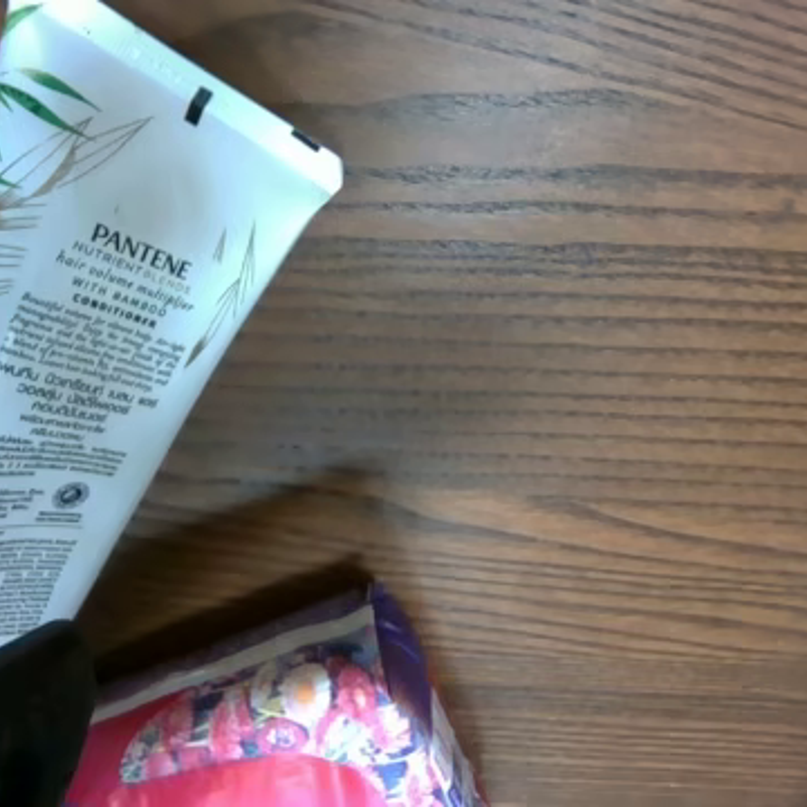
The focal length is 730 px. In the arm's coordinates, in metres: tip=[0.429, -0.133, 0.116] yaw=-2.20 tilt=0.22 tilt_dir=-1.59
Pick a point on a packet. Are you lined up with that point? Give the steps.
Packet: pixel (292, 718)
Spot straight below the gripper: (380, 387)
Offset right in the picture ≈ -0.028 m
Offset up in the picture ≈ -0.069 m
Picture right, in the arm's axes = (cos(yaw), sin(yaw)) = (cos(-2.20), sin(-2.20)) = (-0.589, -0.808)
Picture up, in the arm's axes = (-sin(yaw), cos(yaw)) = (0.808, -0.589)
Move = offset right × picture right + offset up × picture up = -0.028 × (-0.589, -0.808) + (-0.069) × (0.808, -0.589) = (-0.039, 0.063) m
Target = tip + move = (0.429, -0.133) + (-0.039, 0.063) = (0.390, -0.070) m
Distance to move = √((-0.039)² + 0.063²) = 0.074 m
Lined up (within 0.02 m)? 0.074 ≥ 0.02, so no
